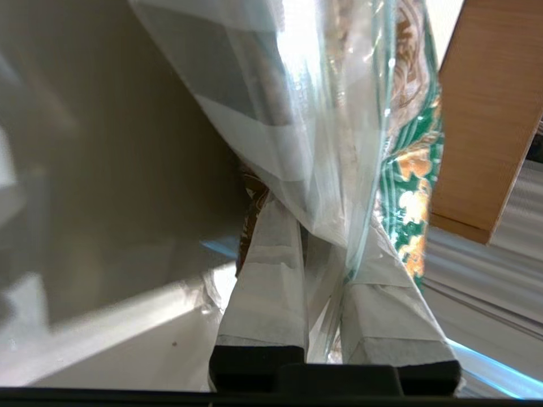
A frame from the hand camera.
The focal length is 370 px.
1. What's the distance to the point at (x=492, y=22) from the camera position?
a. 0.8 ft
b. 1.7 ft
b. 1.7 ft
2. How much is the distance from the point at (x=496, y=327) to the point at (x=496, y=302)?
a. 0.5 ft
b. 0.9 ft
a. 0.5 ft
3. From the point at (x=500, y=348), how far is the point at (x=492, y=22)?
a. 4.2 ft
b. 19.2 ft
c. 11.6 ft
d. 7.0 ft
d. 7.0 ft
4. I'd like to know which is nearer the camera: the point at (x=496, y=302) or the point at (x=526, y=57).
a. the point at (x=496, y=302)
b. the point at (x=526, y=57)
b. the point at (x=526, y=57)
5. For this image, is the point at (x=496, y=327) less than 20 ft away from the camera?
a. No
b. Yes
b. Yes
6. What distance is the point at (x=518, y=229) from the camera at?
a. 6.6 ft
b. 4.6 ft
a. 6.6 ft
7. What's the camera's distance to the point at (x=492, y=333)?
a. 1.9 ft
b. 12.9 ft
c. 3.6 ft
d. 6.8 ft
d. 6.8 ft
